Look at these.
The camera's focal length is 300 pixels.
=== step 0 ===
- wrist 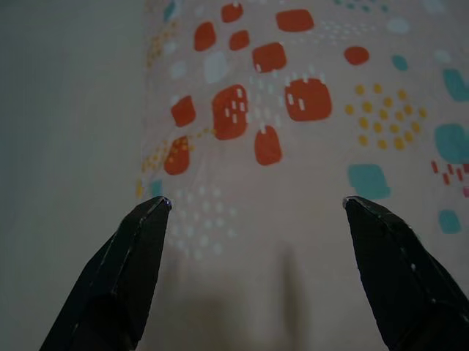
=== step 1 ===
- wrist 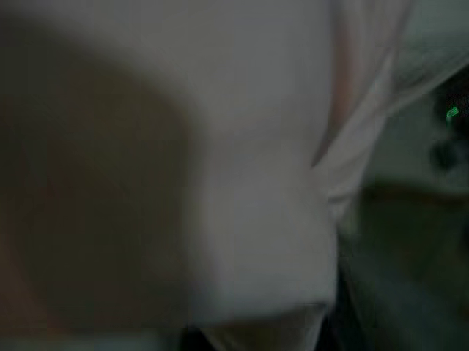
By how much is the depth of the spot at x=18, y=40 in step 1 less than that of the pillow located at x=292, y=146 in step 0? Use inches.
5.9 inches
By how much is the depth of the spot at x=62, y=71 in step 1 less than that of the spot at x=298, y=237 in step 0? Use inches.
5.3 inches
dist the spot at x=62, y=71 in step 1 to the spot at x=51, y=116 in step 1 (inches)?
Approx. 0.4 inches
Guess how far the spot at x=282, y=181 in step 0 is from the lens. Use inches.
Approx. 8.4 inches
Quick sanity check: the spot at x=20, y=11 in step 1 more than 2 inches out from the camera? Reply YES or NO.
YES
